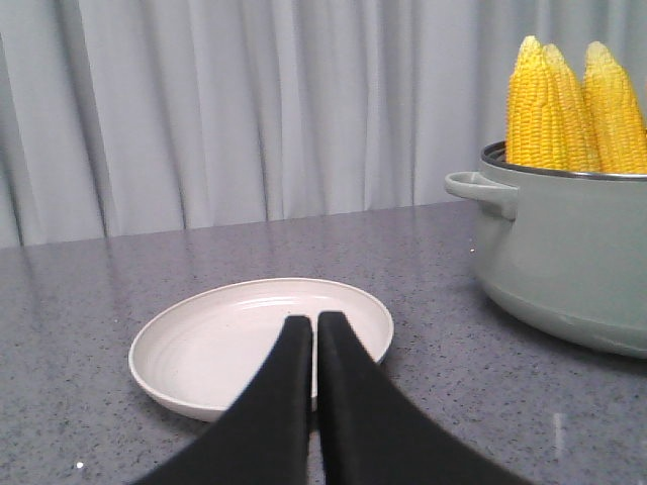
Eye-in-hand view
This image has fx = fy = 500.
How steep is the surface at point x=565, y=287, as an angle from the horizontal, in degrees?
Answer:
Around 85°
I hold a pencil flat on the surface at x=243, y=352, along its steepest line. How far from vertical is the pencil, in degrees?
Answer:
Around 88°
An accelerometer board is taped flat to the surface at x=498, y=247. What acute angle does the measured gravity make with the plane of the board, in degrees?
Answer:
Around 1°
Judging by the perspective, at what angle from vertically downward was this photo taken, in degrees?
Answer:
Around 72°
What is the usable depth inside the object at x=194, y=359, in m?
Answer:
Around 0.020 meters
